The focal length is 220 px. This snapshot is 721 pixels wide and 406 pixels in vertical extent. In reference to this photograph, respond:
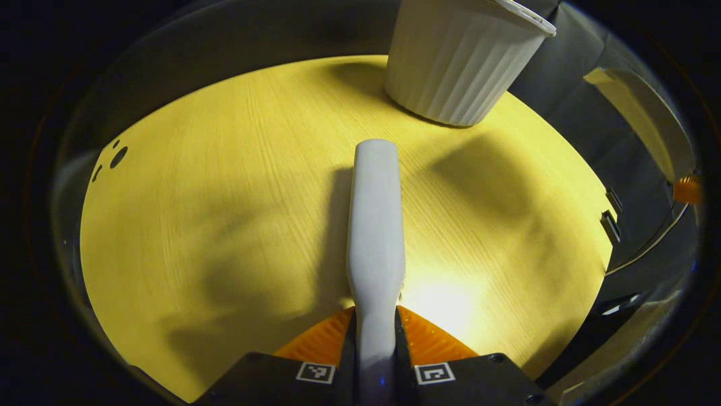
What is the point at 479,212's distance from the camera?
188 millimetres

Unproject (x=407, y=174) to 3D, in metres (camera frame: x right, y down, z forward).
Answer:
(0.045, -0.031, 0.201)

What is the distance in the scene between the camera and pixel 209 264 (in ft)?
0.455

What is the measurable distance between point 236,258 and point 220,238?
0.025 metres

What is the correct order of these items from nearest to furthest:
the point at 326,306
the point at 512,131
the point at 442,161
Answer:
the point at 326,306
the point at 442,161
the point at 512,131

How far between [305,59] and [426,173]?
14.05 inches

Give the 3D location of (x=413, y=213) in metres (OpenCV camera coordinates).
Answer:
(0.046, 0.010, 0.180)

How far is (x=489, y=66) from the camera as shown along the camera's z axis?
0.524 feet

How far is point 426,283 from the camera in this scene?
0.150 metres

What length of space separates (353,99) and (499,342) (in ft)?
1.149

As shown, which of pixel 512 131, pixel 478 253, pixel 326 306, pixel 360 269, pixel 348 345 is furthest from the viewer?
pixel 512 131

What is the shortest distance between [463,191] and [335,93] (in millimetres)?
220

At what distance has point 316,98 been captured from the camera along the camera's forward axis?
0.253 m

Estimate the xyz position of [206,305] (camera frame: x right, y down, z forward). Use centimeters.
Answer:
(-12.6, 8.9, 12.2)

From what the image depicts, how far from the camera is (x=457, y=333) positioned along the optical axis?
0.128 m

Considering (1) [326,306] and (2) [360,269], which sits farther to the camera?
(1) [326,306]

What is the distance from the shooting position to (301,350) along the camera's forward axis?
0.249 ft

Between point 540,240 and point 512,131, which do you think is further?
point 512,131

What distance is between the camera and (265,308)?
0.129 metres

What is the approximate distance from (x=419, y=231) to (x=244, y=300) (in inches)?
6.05

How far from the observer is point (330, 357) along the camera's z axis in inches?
2.83

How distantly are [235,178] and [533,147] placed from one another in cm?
42.4

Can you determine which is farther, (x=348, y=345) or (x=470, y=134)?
(x=470, y=134)
